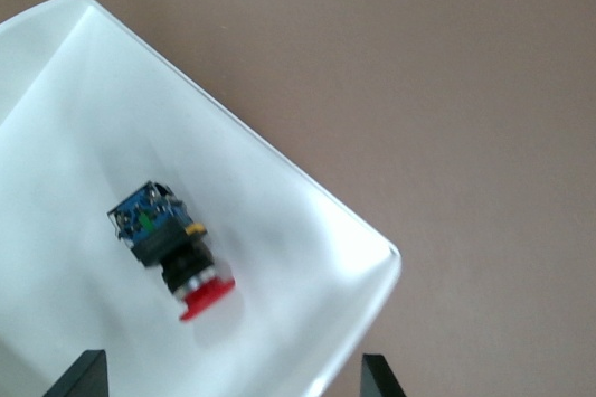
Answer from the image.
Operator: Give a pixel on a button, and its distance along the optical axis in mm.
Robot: (164, 243), 245 millimetres
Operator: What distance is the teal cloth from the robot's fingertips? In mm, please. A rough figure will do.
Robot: Not in this picture
